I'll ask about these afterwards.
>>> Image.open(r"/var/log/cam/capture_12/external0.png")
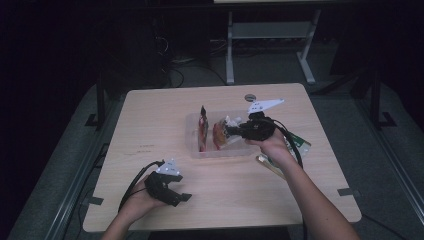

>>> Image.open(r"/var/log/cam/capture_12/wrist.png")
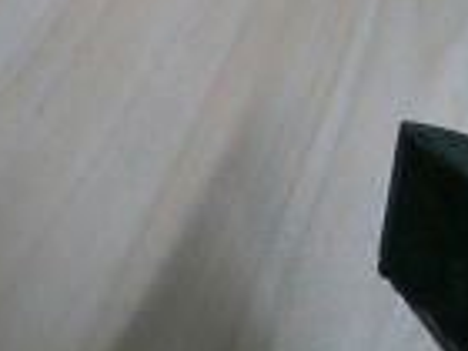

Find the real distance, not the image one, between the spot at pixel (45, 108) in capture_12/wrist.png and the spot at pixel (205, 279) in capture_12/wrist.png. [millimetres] 42 millimeters
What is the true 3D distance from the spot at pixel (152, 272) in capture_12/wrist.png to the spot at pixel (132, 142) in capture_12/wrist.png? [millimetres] 24 millimeters
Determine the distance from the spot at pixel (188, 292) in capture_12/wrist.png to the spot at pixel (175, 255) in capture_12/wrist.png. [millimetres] 7 millimeters
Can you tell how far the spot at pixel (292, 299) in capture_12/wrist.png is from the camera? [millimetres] 133 millimeters
